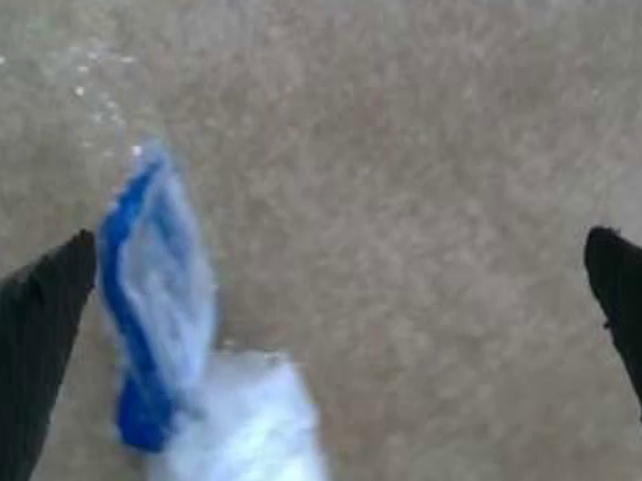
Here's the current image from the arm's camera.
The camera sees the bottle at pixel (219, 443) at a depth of twenty centimetres.
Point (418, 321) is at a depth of twenty-nine centimetres.
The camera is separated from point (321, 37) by thirty-four centimetres.
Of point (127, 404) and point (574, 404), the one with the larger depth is point (574, 404).
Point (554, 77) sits thirty-eight centimetres from the camera.
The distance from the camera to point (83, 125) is twenty-eight centimetres.
